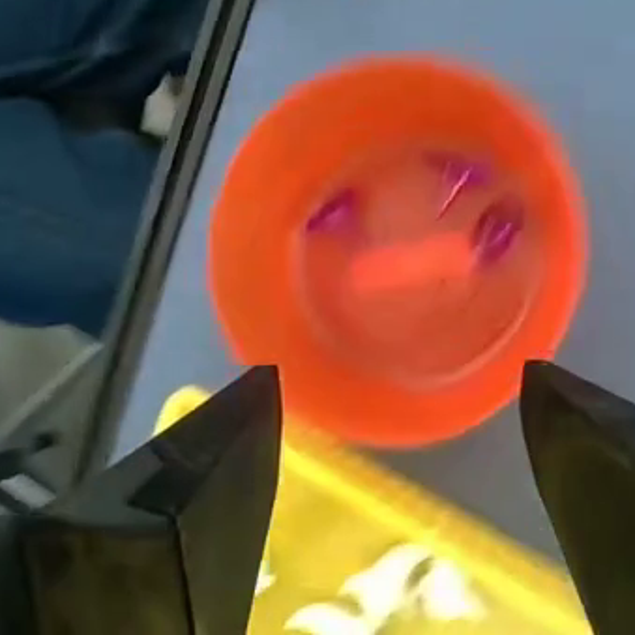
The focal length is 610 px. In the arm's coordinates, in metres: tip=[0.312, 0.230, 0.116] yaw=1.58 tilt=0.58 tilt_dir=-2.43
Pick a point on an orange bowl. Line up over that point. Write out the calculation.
Orange bowl: pixel (401, 326)
Where the gripper would land: (491, 374)
Gap right in the image ≈ -0.036 m
Gap up in the image ≈ 0.015 m
Image right, in the arm's axes = (cos(yaw), sin(yaw)) = (cos(1.58), sin(1.58)) = (-0.009, 1.000)
Image up, in the arm's axes = (-sin(yaw), cos(yaw)) = (-1.000, -0.009)
Move = gap right × image right + gap up × image up = -0.036 × (-0.009, 1.000) + 0.015 × (-1.000, -0.009) = (-0.015, -0.036) m
Target = tip + move = (0.312, 0.230) + (-0.015, -0.036) = (0.297, 0.194) m
Length of the move = √((-0.015)² + (-0.036)²) = 0.039 m
Lined up before moving (within 0.02 m)? 0.039 ≥ 0.02, so no
